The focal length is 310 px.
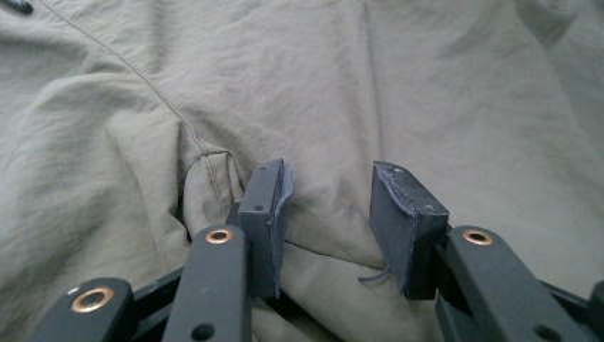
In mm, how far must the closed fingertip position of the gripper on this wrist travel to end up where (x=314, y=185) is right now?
9

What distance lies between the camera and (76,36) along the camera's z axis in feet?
0.536

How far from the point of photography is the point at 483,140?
0.465ft

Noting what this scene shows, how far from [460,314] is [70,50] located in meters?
0.202

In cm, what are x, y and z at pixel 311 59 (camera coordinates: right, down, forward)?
(0.5, -6.1, 16.8)

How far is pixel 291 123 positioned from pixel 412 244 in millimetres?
81

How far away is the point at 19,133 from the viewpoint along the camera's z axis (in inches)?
4.48

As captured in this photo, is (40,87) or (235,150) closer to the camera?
(235,150)

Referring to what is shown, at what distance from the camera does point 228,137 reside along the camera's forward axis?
12.6 cm

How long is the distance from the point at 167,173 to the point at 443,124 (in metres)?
0.123

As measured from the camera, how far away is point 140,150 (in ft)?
0.366

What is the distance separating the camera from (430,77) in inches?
6.78

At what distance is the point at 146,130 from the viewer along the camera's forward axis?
0.390 ft

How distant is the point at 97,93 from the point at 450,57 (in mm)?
184

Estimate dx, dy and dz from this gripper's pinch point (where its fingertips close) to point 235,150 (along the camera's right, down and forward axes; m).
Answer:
(-0.036, -0.016, 0.009)

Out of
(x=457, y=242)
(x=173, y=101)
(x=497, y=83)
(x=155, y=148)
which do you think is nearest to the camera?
(x=457, y=242)

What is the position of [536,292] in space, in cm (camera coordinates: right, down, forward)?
(4.1, 2.1, 5.4)

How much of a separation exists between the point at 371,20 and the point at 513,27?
9.0 centimetres

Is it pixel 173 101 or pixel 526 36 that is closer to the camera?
pixel 173 101

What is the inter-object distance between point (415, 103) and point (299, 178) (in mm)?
78

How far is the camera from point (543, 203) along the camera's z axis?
0.425 feet

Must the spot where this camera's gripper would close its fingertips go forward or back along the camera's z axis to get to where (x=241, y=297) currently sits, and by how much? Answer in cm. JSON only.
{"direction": "back", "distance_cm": 5.9}

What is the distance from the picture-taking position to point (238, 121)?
13.1 cm

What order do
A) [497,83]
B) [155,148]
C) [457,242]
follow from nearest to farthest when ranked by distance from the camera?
[457,242], [155,148], [497,83]

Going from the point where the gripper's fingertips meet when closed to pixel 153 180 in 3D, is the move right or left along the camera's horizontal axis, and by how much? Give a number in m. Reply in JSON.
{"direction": "left", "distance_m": 0.060}

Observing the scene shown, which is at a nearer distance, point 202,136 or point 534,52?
point 202,136

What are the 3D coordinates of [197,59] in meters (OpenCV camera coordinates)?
(-0.055, -0.059, 0.162)
